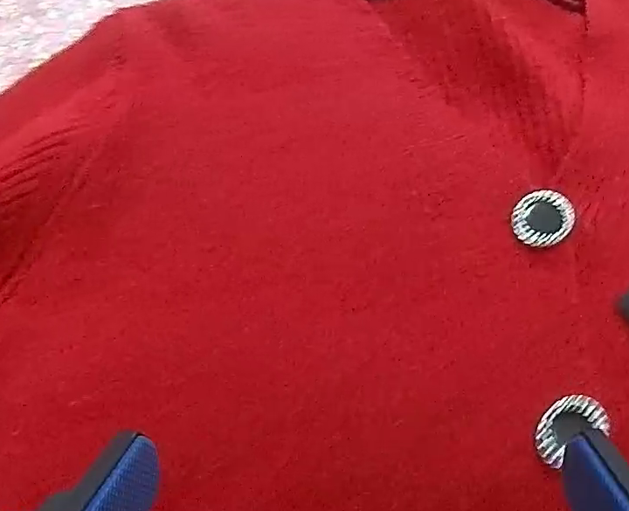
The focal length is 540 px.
**Question:** Where along the depth axis is pixel x=600, y=296, counting from the camera (m)?
**Answer:** 0.164 m.

**Question:** How far from the camera would you say the red knitted cardigan near x=293, y=260 is (m)?
**Answer:** 0.178 m.

**Question:** What distance is pixel x=260, y=247 from the camera at (m)?
**Answer:** 0.181 m.

**Question:** Pixel x=12, y=346 to the red knitted cardigan near x=293, y=260, how far (m)?
**Answer:** 0.104 m.

**Question:** So how far away from us is pixel x=12, y=346 in this picture (m)?
**Answer:** 0.166 m.

**Question:** Pixel x=390, y=163 and pixel x=182, y=456: which of them is farther from the lens?
**Answer:** Pixel x=390, y=163.

**Question:** For this photo, is pixel x=625, y=355 or pixel x=190, y=79 closer to the camera?
**Answer:** Pixel x=625, y=355.

**Question:** Length of the straight line joining pixel x=390, y=163 and pixel x=625, y=355 (m)?
**Answer:** 0.107 m.

